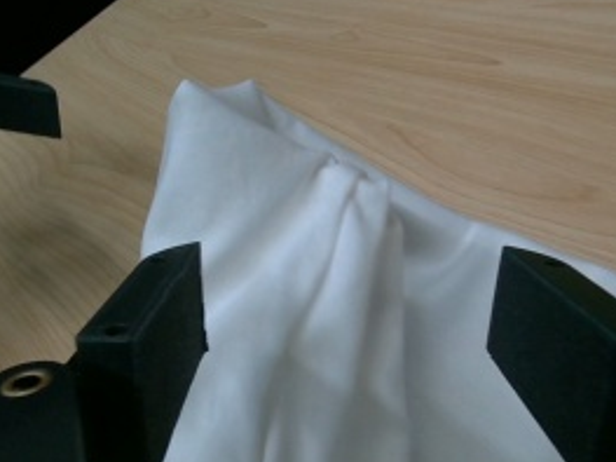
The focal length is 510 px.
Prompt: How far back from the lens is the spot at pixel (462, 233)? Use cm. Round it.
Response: 19 centimetres

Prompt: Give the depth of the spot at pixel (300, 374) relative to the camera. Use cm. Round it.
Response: 16 centimetres

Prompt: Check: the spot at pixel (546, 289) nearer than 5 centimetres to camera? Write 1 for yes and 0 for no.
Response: 0

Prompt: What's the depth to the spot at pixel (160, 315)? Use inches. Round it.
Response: 3 inches

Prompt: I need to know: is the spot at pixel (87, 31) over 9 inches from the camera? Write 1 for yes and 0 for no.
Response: 1

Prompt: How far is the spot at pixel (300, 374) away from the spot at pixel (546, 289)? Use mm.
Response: 94 millimetres

